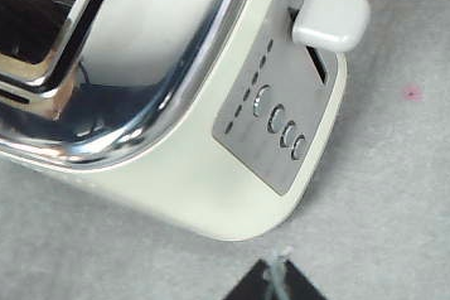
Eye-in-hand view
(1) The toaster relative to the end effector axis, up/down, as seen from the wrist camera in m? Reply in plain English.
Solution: In the eye-in-hand camera, the up/down gap between the gripper's aim and the toaster is 0.037 m up.
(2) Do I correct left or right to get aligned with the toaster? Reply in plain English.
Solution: From the hand's current position, the toaster is to the left.
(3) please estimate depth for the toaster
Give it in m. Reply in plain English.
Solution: The range from the camera to the toaster is 0.198 m.
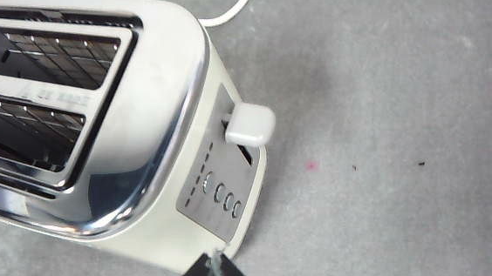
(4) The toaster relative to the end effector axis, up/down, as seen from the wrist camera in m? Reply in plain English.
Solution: In the eye-in-hand camera, the up/down gap between the gripper's aim and the toaster is 0.024 m up.
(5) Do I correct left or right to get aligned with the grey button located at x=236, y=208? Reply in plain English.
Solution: From the hand's current position, the grey button located at x=236, y=208 is to the right.
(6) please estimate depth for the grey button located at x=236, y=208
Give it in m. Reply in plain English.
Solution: The range from the camera to the grey button located at x=236, y=208 is 0.305 m.
